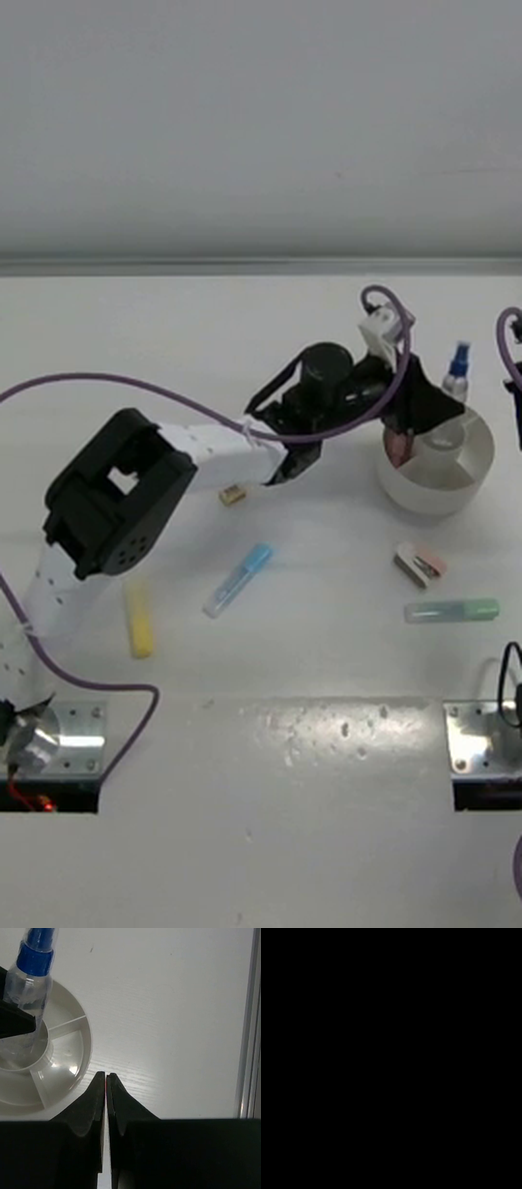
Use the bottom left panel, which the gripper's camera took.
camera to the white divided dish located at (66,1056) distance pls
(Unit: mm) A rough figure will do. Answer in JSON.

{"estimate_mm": 331}

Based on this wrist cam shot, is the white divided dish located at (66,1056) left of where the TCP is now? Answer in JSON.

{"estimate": true}

